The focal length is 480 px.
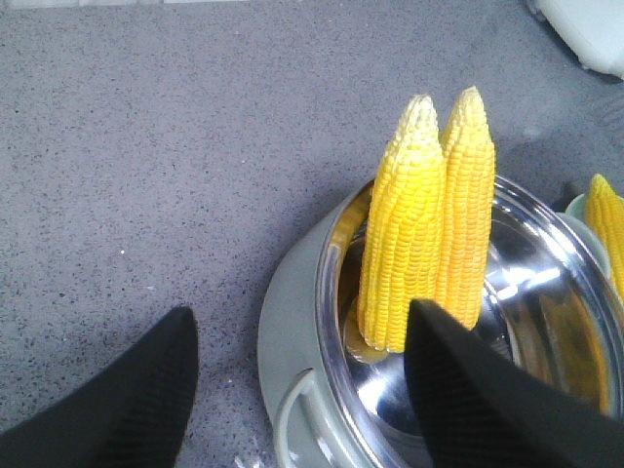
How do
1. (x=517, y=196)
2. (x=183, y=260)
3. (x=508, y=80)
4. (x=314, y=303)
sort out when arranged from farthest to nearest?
(x=508, y=80)
(x=183, y=260)
(x=517, y=196)
(x=314, y=303)

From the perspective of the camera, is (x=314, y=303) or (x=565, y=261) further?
(x=565, y=261)

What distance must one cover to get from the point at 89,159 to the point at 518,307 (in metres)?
0.375

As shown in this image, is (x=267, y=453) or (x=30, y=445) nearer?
(x=30, y=445)

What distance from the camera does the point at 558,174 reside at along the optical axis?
2.024 feet

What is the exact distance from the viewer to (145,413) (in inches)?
3.25

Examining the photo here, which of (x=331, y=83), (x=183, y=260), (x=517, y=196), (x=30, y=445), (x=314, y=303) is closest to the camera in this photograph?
(x=30, y=445)

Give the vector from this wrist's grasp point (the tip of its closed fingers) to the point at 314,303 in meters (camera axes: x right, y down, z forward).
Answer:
(0.007, 0.020, 0.145)

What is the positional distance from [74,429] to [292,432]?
0.820ft

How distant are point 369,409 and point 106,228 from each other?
24.7cm

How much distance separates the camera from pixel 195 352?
4.57 inches

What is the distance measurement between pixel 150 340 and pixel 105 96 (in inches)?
15.31

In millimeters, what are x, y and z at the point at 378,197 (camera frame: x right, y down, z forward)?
(46, -9, 289)

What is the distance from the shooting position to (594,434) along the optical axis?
65 millimetres

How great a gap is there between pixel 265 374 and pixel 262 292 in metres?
0.091

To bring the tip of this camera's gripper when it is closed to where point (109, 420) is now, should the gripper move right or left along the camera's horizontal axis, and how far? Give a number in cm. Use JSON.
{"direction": "left", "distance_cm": 2.7}

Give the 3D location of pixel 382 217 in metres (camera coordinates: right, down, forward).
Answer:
(0.048, 0.003, 0.289)

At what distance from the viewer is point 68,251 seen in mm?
363

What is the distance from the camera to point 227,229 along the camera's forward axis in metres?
0.418

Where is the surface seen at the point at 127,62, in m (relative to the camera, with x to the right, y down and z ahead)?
(-0.164, -0.141, 0.457)

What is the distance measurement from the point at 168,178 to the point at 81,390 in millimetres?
354

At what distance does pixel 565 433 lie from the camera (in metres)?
0.066

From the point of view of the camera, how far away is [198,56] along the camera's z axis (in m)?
0.493

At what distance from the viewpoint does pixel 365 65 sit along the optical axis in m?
0.582

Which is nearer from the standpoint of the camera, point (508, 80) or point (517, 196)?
point (517, 196)

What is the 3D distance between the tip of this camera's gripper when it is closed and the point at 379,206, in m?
0.178

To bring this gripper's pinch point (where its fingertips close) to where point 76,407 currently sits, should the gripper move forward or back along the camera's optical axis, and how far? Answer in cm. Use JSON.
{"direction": "back", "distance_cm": 4.7}
